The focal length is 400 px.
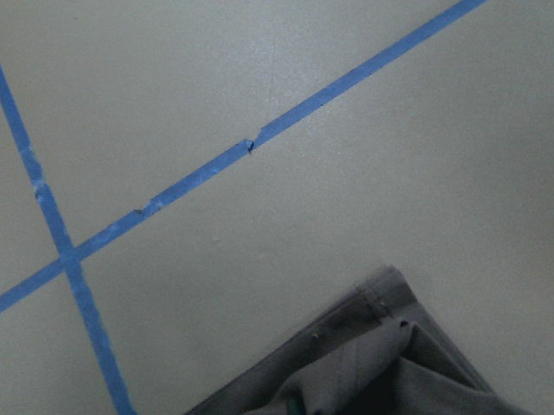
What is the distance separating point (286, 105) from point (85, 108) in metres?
0.14

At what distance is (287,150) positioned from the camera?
0.788 ft

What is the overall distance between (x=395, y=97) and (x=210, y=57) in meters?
0.13

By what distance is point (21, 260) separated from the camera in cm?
24.7

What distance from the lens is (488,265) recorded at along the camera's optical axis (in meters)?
0.20

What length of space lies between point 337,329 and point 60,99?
0.825 ft

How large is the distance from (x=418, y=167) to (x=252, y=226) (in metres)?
0.10

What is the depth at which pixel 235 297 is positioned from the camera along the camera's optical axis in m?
0.21

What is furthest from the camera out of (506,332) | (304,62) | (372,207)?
(304,62)

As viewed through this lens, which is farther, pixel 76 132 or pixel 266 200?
pixel 76 132

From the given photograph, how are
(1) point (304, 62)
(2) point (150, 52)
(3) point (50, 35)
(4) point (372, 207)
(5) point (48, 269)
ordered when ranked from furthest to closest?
(3) point (50, 35), (2) point (150, 52), (1) point (304, 62), (5) point (48, 269), (4) point (372, 207)

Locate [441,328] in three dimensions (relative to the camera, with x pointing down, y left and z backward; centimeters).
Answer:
(5.7, -7.7, -18.9)

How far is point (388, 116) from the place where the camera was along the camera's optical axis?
0.776ft

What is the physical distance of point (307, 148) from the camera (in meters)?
0.24

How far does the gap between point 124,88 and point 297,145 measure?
0.444 feet

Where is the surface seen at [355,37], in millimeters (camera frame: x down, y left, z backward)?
(-111, -51, -262)

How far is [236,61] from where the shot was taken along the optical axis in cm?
27.4

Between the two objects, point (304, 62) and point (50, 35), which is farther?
point (50, 35)

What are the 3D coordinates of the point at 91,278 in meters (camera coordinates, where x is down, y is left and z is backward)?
(0.041, 0.107, -0.234)

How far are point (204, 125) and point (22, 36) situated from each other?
0.20m

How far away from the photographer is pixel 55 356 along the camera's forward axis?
22.1cm

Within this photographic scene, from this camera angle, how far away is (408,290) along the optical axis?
7.81 inches

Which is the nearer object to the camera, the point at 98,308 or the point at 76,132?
the point at 98,308
